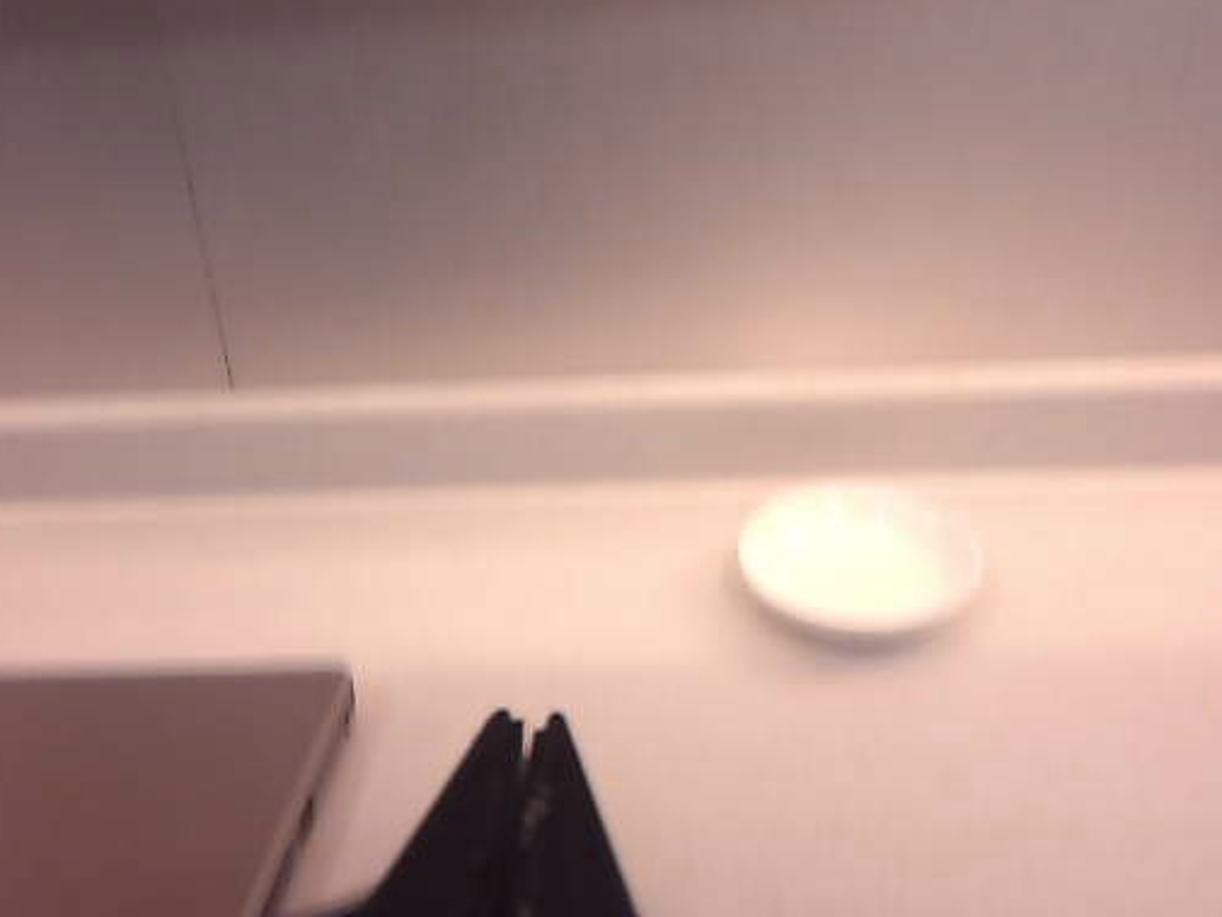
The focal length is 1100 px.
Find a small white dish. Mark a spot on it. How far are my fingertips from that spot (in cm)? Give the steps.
Where the fingertips would meet: at (533, 761), depth ≈ 9.6 cm
Small white dish: at (862, 562), depth ≈ 49.1 cm
Forward = object depth - fingertip depth = 49.1 - 9.6 = 39.5 cm
Right of the fingertips ≈ 11.0 cm
Down from the fingertips ≈ 6.5 cm
Straight-line distance = sqrt(forward^2 + right^2 + down^2) = sqrt(39.5^2 + 11.0^2 + 6.5^2) = 41.5 cm
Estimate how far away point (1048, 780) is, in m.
0.377
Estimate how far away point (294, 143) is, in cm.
52.8
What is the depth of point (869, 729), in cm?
40.2
